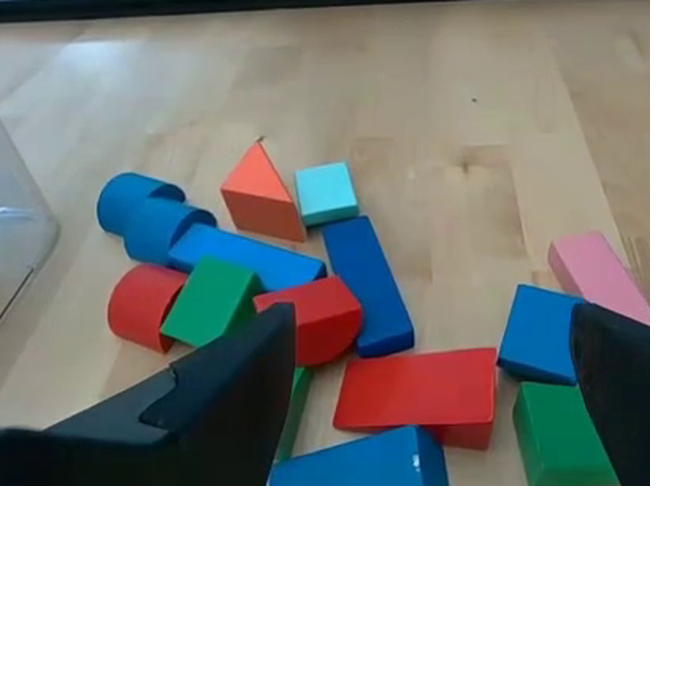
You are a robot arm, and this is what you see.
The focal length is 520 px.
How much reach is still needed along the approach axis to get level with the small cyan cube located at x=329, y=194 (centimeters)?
approx. 16.0 cm
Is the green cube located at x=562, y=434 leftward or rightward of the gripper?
right
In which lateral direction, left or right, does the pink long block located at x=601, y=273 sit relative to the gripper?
right
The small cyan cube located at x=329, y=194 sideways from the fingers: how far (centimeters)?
3.9 cm left
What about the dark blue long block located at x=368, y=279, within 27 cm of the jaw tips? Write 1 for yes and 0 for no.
1
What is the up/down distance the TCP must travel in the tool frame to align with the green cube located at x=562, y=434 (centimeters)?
6.1 cm down
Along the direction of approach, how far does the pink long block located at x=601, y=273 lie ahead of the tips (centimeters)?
approx. 11.0 cm
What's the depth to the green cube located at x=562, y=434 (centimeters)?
approx. 17.0 cm
